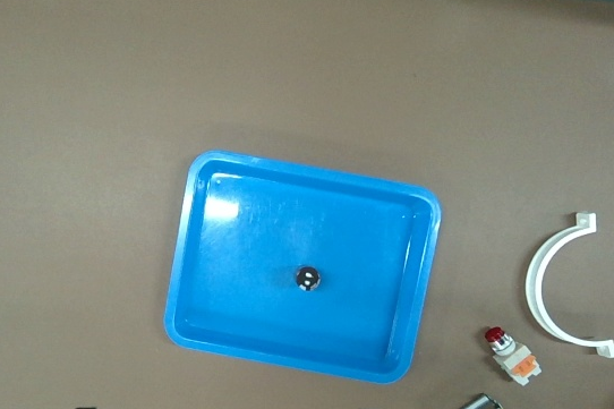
Q: Does the blue tray surpass 18 centimeters in width? (yes/no)
A: Yes.
Q: Quick one: depth of the blue tray? A rough figure will do.
A: 60 centimeters.
